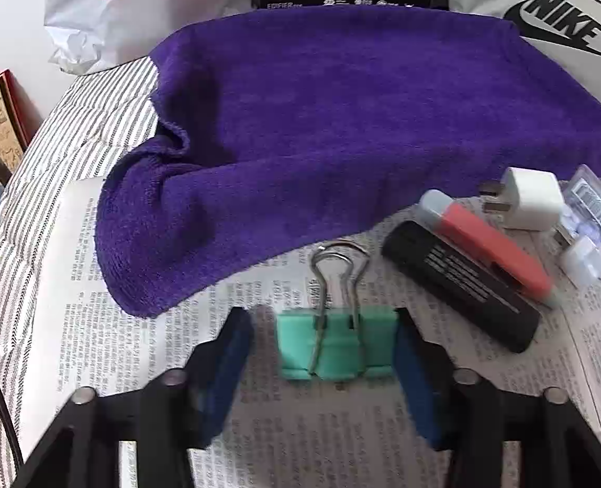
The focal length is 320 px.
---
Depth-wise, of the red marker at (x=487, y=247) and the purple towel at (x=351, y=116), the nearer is the red marker.
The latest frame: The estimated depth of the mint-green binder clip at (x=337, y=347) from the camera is 109 millimeters.
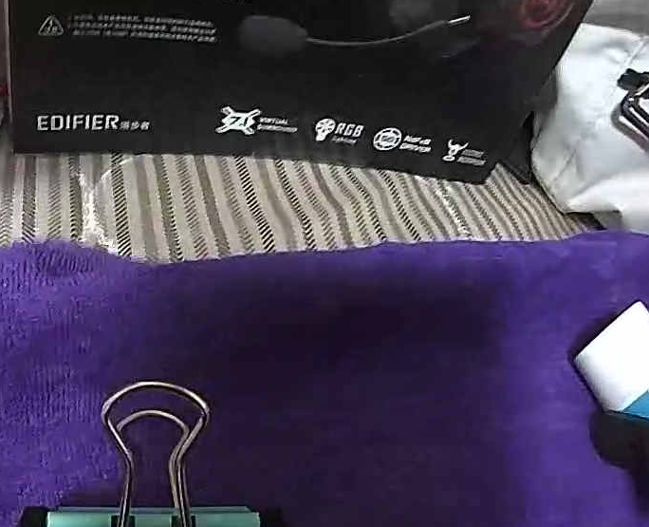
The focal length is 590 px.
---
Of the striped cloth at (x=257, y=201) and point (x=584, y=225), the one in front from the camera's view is the striped cloth at (x=257, y=201).
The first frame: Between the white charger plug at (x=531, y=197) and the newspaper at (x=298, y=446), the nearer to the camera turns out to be the newspaper.
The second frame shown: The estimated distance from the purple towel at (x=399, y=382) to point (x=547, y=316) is 68 millimeters.
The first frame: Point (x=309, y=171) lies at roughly 122 millimeters from the camera.
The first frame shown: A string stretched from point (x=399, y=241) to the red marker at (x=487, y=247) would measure 42 millimeters.
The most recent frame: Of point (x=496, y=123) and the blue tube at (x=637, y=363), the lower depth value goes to the blue tube at (x=637, y=363).
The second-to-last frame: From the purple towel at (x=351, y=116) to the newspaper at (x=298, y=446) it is 178 millimeters.
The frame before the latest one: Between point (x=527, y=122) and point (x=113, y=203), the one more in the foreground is point (x=113, y=203).
